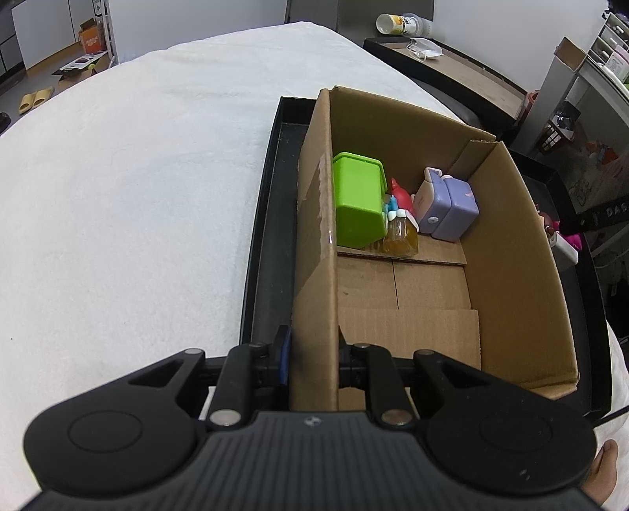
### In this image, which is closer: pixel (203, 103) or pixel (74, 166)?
In the comparison between pixel (203, 103) and pixel (74, 166), the closer to the camera is pixel (74, 166).

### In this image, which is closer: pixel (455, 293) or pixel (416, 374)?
In the comparison between pixel (455, 293) and pixel (416, 374), the closer to the camera is pixel (416, 374).

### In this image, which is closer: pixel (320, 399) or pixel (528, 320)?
In the comparison between pixel (320, 399) and pixel (528, 320), the closer to the camera is pixel (320, 399).

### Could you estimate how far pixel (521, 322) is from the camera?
Along the camera's viewing axis, pixel (521, 322) is 164 mm out.

